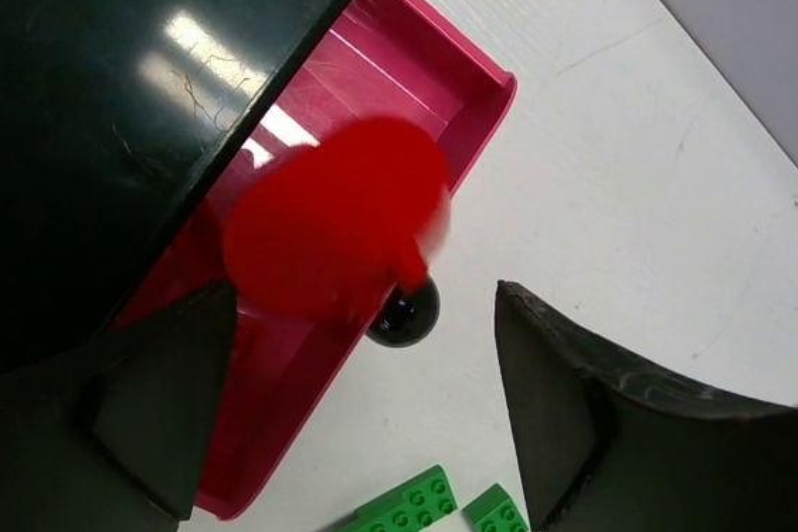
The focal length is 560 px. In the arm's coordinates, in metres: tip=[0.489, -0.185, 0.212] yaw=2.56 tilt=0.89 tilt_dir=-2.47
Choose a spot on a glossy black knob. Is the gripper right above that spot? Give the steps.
Glossy black knob: at (407, 318)
Going straight down, the gripper lands at: (257, 236)
Gap right in the picture ≈ 0.026 m
Gap up in the picture ≈ -0.016 m
Picture right, in the arm's axes = (cos(yaw), sin(yaw)) = (cos(2.56), sin(2.56)) = (-0.836, 0.549)
Picture up, in the arm's axes = (-sin(yaw), cos(yaw)) = (-0.549, -0.836)
Move = gap right * picture right + gap up * picture up = 0.026 * (-0.836, 0.549) + (-0.016) * (-0.549, -0.836) = (-0.013, 0.028) m
Goal = tip + move = (0.489, -0.185) + (-0.013, 0.028) = (0.476, -0.157) m
Length of the move = sqrt((-0.013)^2 + 0.028^2) = 0.031 m
Lined up (within 0.02 m)? 0.031 >= 0.02, so no
